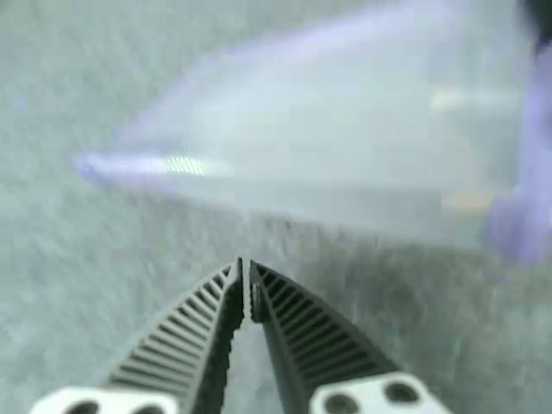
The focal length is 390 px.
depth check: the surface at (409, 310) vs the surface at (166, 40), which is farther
the surface at (166, 40)

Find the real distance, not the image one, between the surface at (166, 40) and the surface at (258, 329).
around 22.7 centimetres

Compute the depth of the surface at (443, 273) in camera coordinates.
around 19.7 centimetres

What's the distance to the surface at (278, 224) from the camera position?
around 22.0 centimetres

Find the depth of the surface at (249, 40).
around 28.7 centimetres

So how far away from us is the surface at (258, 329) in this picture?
around 19.6 centimetres

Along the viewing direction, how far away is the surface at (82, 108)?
around 28.0 centimetres

